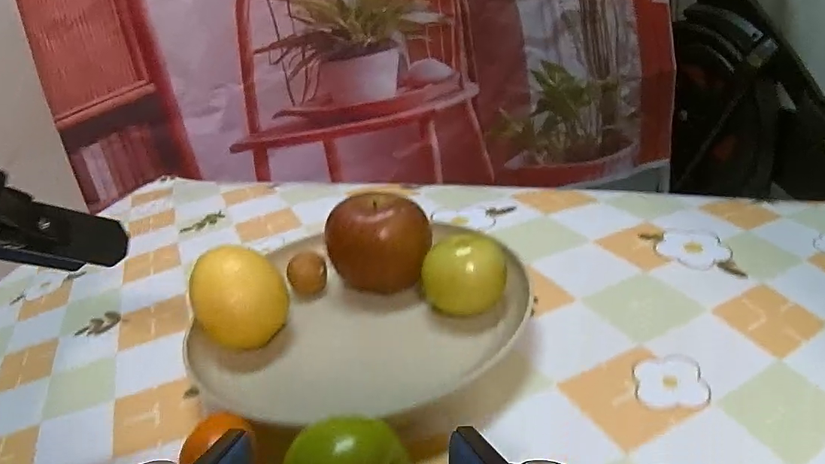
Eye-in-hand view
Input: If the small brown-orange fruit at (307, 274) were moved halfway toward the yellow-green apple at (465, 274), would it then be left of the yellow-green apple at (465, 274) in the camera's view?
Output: yes
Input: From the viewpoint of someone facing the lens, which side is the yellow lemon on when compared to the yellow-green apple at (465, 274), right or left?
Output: right
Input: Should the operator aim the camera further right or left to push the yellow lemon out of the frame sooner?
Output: right
